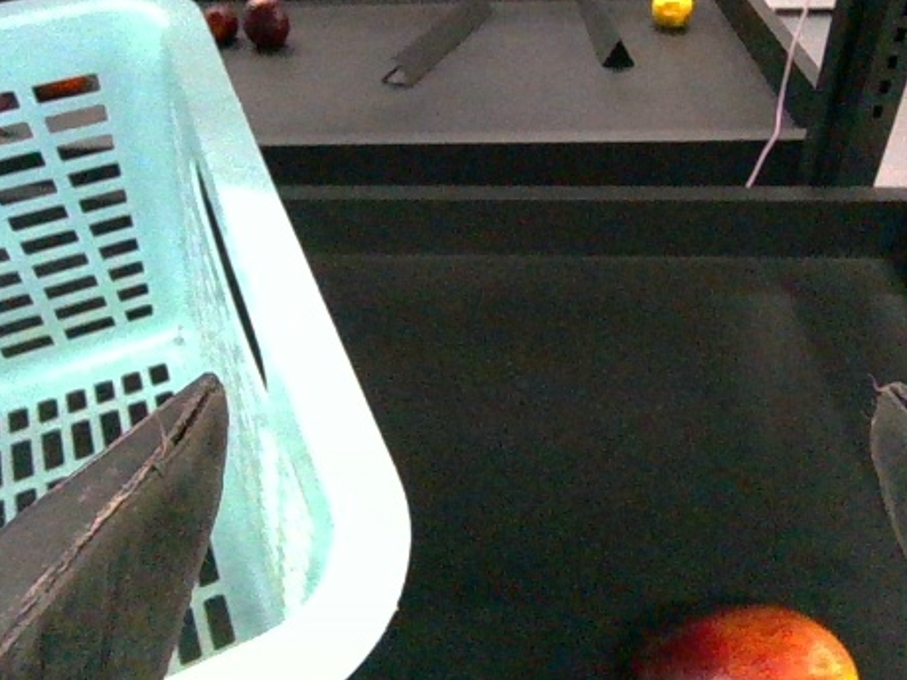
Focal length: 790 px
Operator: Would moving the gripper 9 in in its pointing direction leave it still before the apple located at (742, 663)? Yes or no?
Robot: no
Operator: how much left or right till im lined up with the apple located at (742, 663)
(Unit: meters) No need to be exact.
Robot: Probably 0.13 m right.
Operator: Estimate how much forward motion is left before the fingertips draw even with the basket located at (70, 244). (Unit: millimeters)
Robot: Roughly 230 mm ahead of the tips.
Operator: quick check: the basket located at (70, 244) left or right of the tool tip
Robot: Easy: left.
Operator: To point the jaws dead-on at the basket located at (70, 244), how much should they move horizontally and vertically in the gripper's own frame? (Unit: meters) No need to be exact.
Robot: Move 0.20 m left and 0.11 m down.
